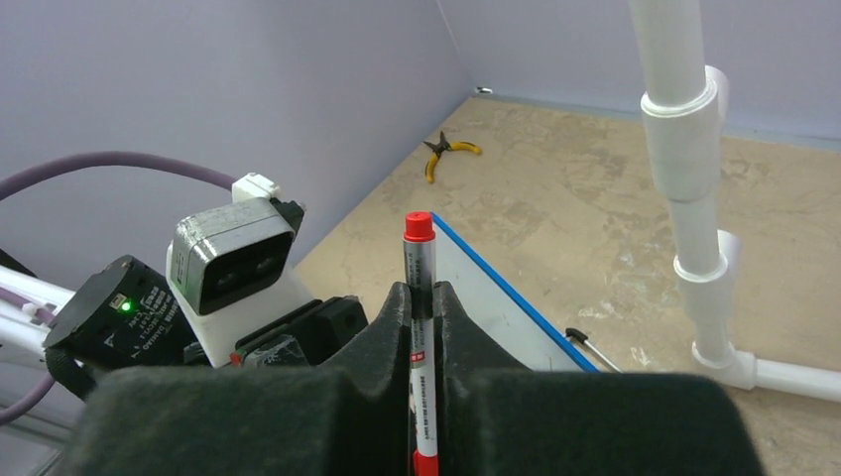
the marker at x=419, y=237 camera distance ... 13 cm
